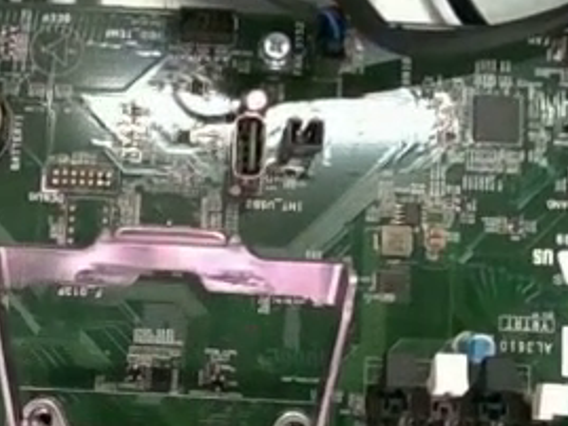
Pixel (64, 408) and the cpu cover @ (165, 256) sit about 6.5cm from each other.
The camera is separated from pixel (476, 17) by 21.2cm.
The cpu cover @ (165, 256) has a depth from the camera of 13.3cm.
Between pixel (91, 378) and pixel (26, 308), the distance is 2.1cm.
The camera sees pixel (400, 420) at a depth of 18.2cm.
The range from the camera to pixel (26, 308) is 18.1cm.
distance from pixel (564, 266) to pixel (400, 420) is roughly 5.3cm
